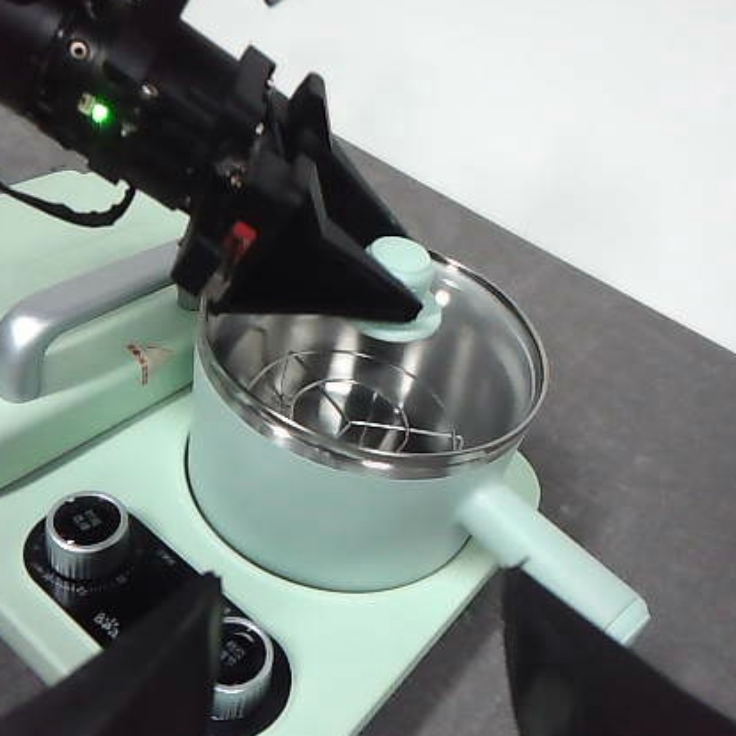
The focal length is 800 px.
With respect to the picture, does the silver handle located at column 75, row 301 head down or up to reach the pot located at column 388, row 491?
down
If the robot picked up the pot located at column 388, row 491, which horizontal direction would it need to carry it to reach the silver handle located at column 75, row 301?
left
